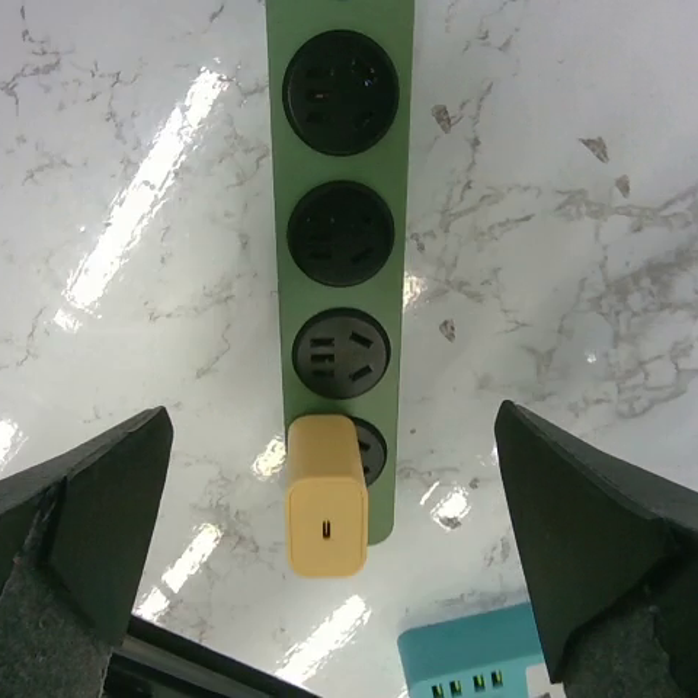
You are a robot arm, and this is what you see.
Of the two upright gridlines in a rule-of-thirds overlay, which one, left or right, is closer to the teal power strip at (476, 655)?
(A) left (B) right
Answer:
B
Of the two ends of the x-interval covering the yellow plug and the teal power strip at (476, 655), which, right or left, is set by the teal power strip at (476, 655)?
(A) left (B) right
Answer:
B
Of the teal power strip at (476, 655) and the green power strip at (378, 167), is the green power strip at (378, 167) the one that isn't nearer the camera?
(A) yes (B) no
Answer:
B
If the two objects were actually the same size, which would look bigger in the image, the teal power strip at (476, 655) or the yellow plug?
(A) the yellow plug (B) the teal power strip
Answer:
A
